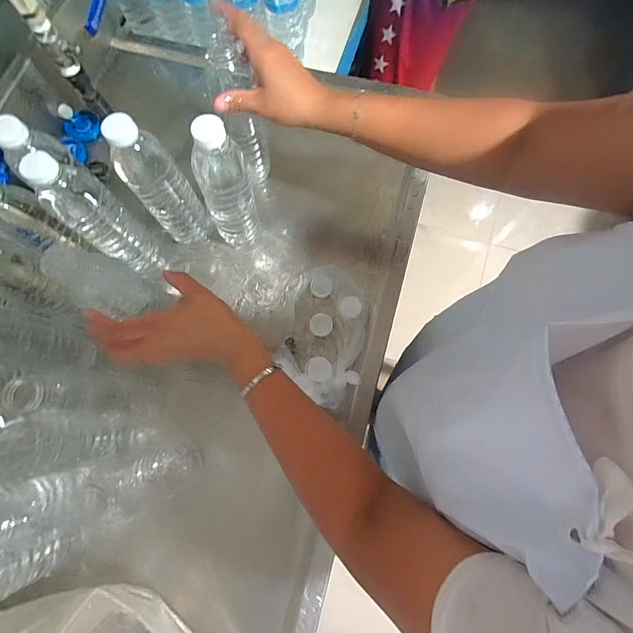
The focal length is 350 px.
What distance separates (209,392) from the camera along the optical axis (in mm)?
493

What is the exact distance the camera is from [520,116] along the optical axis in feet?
1.11

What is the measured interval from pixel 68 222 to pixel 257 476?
0.39 meters

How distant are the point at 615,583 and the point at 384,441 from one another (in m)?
0.31

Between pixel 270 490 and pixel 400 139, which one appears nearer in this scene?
pixel 400 139

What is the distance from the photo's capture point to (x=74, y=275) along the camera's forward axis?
31.8cm

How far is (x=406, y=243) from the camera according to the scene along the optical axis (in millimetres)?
525

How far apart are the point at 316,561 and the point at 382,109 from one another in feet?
1.75

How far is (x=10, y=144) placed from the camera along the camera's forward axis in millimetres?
352

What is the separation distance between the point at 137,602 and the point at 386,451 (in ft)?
1.01

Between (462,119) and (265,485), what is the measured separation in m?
0.50

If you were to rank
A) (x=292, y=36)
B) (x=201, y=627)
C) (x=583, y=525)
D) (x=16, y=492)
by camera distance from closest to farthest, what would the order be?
(x=583, y=525) < (x=16, y=492) < (x=201, y=627) < (x=292, y=36)

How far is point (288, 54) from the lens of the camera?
1.266ft

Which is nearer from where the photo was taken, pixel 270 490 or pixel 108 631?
pixel 108 631

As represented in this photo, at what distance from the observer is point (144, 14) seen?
63.8 cm

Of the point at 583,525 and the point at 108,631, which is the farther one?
the point at 108,631

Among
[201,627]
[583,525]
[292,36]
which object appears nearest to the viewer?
[583,525]

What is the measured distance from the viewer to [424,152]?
0.39 meters

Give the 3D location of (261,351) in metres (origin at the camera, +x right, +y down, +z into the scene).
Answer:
(-0.057, 0.036, 0.363)

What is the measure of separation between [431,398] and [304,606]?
32.2cm

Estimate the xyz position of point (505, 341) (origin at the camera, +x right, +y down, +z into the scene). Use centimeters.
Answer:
(13.0, 1.8, 24.3)

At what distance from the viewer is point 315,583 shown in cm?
42.4

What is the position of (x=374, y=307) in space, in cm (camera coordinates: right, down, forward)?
(8.2, -1.3, 49.7)
